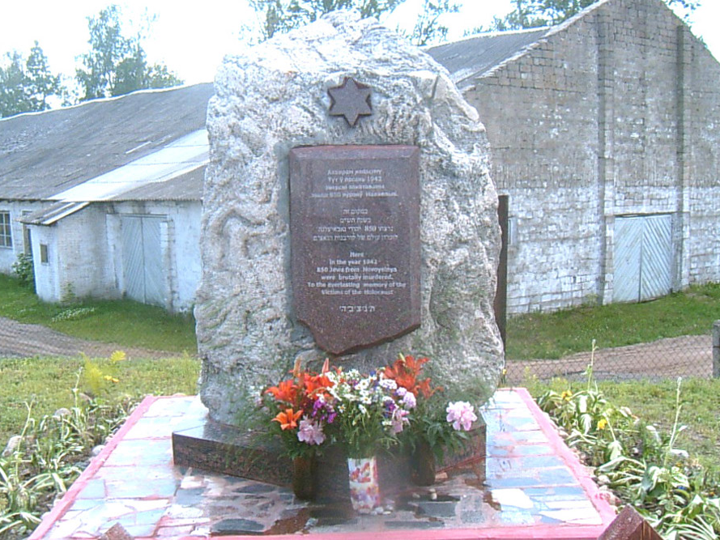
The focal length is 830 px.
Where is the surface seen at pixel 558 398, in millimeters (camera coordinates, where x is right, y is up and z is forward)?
(1600, -1039, 6733)

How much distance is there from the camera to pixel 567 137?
14.3 m

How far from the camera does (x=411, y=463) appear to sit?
4.85m

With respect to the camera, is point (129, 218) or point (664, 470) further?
point (129, 218)

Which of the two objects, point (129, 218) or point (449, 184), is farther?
point (129, 218)

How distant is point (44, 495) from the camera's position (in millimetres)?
5133

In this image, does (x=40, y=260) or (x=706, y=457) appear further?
(x=40, y=260)

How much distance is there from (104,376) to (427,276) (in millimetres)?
3650

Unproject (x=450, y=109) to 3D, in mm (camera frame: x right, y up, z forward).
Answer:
(572, 1012, 5257)

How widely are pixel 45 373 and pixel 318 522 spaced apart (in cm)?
563

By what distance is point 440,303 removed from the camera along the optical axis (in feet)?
17.3

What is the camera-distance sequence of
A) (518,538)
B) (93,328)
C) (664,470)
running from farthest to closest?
1. (93,328)
2. (664,470)
3. (518,538)

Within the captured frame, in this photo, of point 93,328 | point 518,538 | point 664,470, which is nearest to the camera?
point 518,538

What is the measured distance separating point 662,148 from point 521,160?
3.72 meters

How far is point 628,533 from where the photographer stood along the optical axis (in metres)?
2.10

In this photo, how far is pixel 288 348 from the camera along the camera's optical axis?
5200 millimetres

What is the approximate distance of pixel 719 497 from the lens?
496cm

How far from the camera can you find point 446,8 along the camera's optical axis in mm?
32911

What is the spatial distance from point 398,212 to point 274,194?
782 mm

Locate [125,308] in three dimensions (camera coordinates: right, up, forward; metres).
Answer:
(-4.35, -0.71, 15.32)

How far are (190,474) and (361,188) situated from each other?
6.74 ft

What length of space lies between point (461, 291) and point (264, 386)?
1383 mm

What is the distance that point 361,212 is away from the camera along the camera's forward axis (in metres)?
5.04
